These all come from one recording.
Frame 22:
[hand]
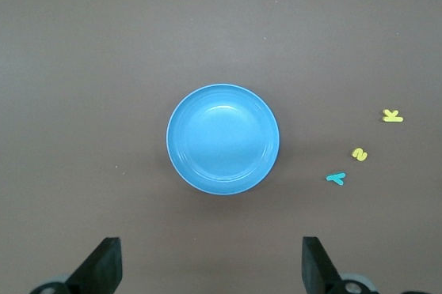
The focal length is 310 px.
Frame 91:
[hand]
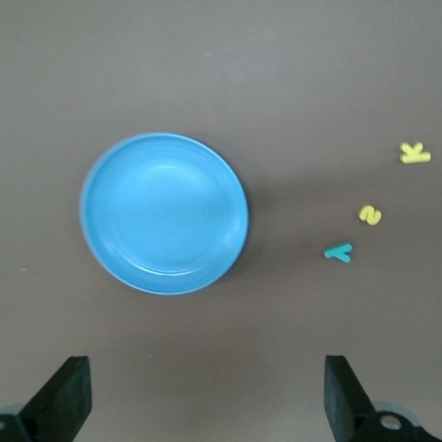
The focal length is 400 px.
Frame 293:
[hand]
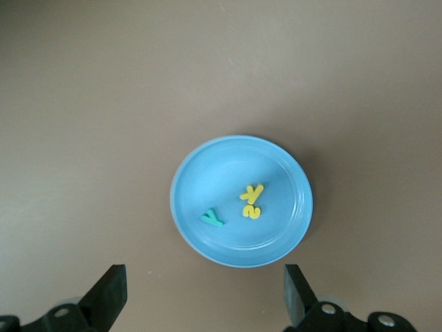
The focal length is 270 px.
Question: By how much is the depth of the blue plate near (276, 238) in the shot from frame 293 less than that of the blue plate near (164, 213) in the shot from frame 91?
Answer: 0.099 meters

